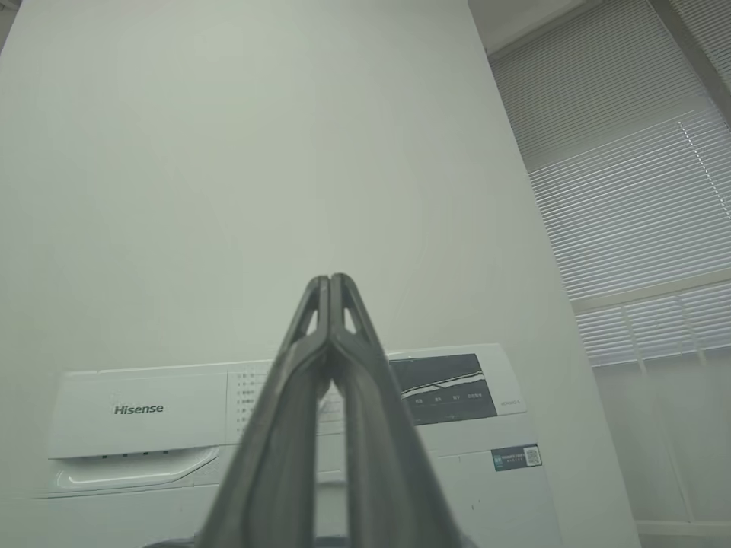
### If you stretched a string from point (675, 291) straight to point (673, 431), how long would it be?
Approx. 56.6 cm

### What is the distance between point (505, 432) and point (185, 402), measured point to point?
Approx. 41.9 cm

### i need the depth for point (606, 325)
Approx. 171.2 cm

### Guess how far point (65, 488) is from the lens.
Approx. 37.7 cm

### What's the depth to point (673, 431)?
Approx. 154.0 cm

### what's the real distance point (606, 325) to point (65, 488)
Approx. 192.1 cm

